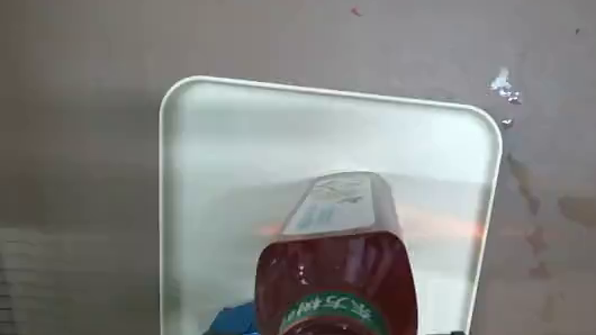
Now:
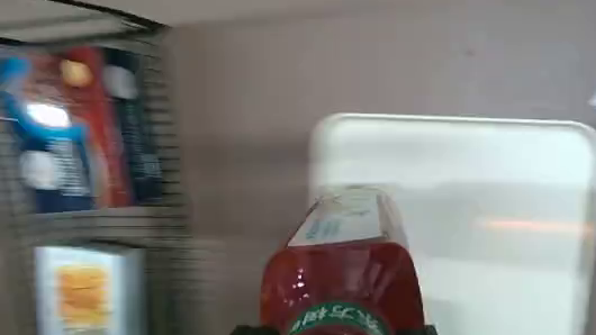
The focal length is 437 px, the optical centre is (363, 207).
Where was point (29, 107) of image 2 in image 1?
out of view
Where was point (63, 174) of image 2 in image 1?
out of view
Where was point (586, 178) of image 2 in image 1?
[480, 170]
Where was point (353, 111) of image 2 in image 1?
[217, 77]
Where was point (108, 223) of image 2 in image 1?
out of view
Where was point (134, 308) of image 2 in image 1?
out of view
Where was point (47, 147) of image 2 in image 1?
out of view
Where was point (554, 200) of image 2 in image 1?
[447, 194]
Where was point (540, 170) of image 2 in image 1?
[432, 159]
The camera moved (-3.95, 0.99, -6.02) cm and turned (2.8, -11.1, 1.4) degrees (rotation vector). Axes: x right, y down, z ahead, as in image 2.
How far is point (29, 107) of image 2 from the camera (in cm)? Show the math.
Same point in image 1: out of view, so can't triangulate
Depth ≈ 41.3 cm
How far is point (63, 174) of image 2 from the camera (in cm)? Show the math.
Same point in image 1: out of view, so can't triangulate
Depth ≈ 42.3 cm
